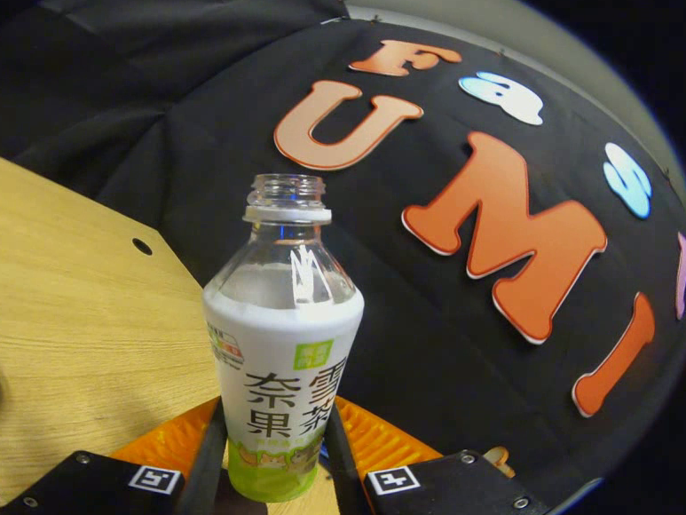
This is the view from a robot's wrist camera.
<question>Looking at this photo, what's the depth of point (121, 262)?</question>
<answer>31.2 cm</answer>
<question>camera to point (401, 186) distance pls</question>
<answer>40.9 cm</answer>
<question>how far is it point (138, 336) to point (488, 249)</question>
<answer>43.5 cm</answer>
<question>Straight-line distance, point (121, 262) to point (325, 329)?</question>
<answer>39.0 cm</answer>
<question>Which object lies further away from the lens, point (138, 336) or point (488, 249)?</question>
<answer>point (488, 249)</answer>
<question>Compute the depth of point (432, 367) in camera coordinates.</question>
<answer>33.0 cm</answer>
